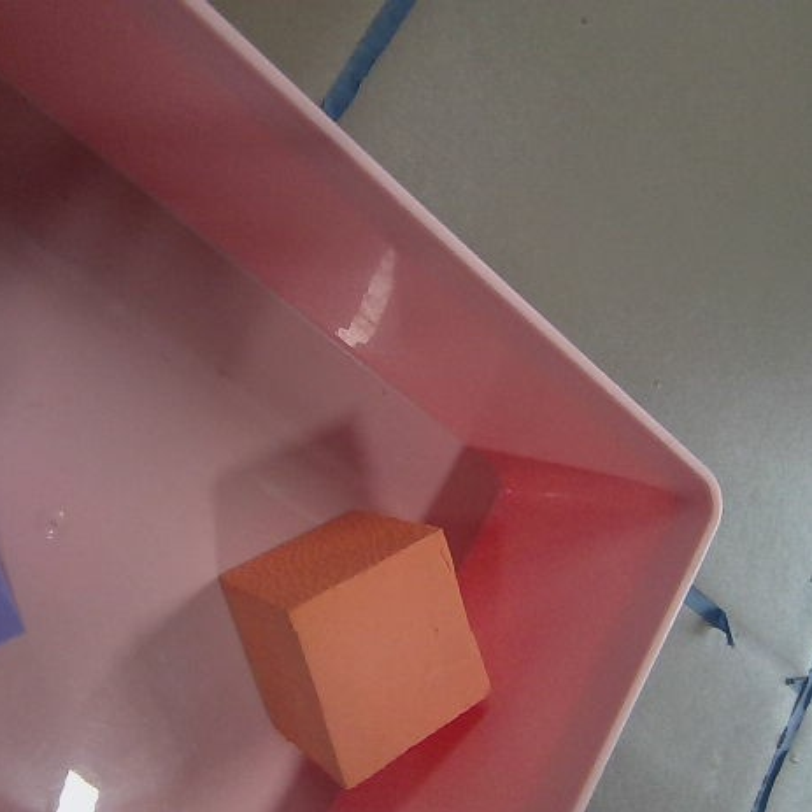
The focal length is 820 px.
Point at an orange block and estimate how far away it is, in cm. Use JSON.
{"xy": [348, 612], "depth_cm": 25.2}
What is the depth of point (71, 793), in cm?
27.3
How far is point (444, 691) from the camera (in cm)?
26.9
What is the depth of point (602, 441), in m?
0.274
